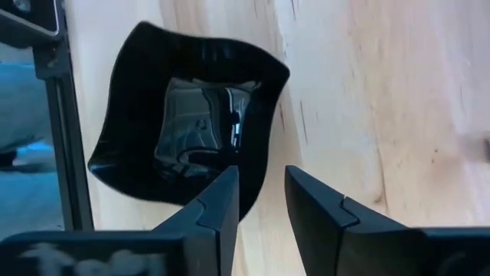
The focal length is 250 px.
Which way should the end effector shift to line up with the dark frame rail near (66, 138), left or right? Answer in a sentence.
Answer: In this image, the dark frame rail near (66, 138) sits on the gripper's left.
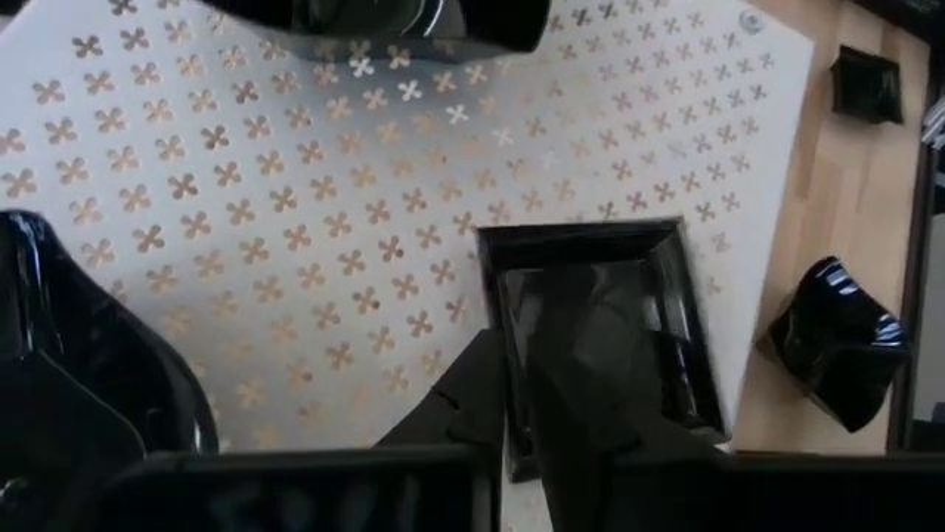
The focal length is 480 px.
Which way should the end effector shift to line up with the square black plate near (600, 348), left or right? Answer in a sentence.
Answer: In this image, the square black plate near (600, 348) sits on the gripper's right.
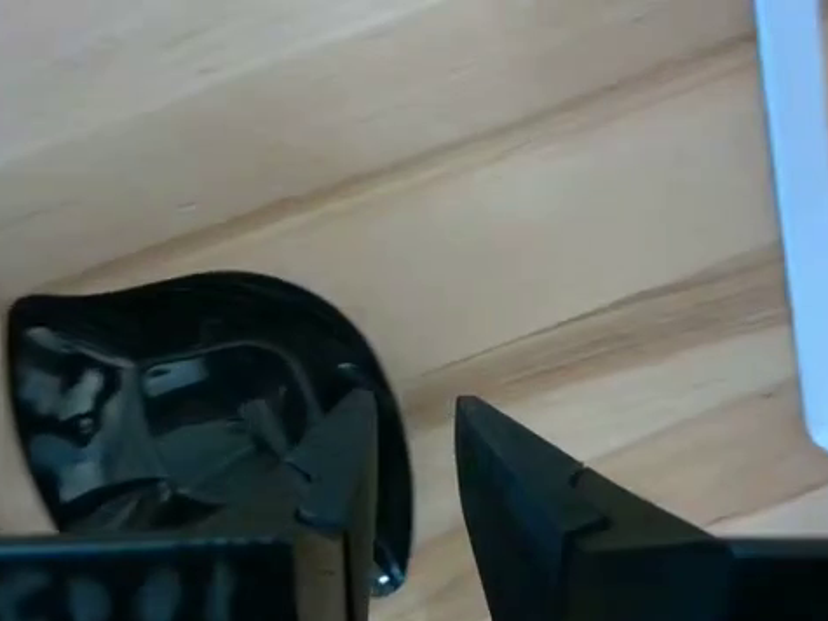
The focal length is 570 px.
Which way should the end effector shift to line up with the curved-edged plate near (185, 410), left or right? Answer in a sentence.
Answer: In this image, the curved-edged plate near (185, 410) sits on the gripper's left.
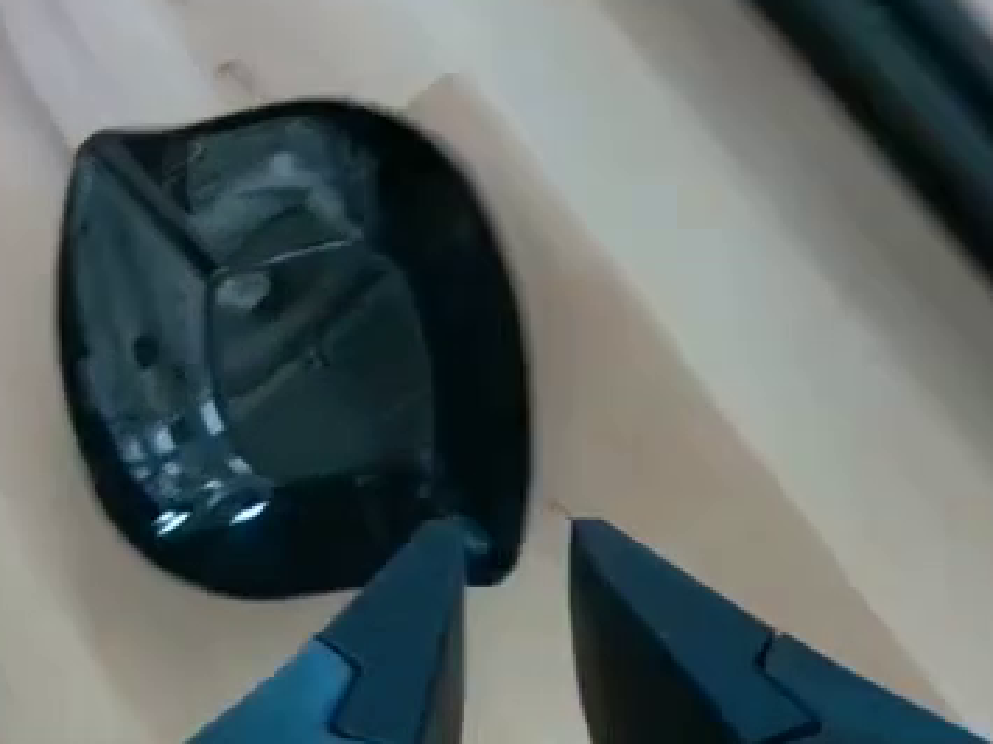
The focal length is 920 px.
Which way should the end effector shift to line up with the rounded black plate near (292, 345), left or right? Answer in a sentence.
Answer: In this image, the rounded black plate near (292, 345) sits on the gripper's left.
